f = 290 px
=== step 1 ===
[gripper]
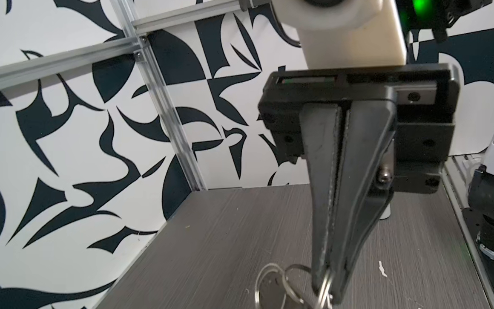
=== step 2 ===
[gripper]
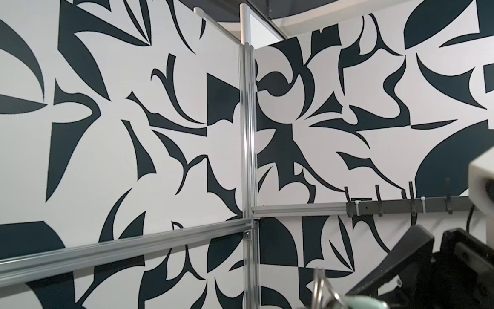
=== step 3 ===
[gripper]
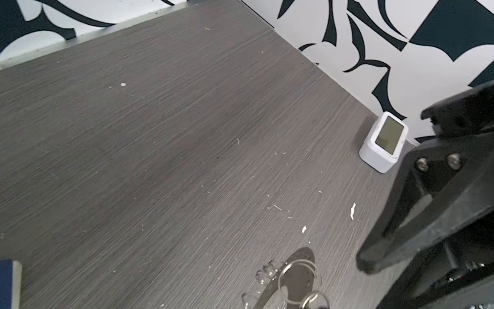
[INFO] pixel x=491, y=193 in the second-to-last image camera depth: 13.0 cm
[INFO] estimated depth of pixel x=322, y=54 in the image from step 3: 77.6 cm
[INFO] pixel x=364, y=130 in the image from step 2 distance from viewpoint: 70.8 cm
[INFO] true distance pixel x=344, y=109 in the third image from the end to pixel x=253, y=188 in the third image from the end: 71.9 cm
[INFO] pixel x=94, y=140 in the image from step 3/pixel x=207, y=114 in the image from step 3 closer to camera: pixel x=94, y=140 in the image from step 3
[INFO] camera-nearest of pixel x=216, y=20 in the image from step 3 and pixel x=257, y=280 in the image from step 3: pixel x=257, y=280 in the image from step 3
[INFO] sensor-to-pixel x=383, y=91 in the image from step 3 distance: 70.8 cm
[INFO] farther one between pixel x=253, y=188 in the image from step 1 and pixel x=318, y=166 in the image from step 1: pixel x=253, y=188 in the image from step 1
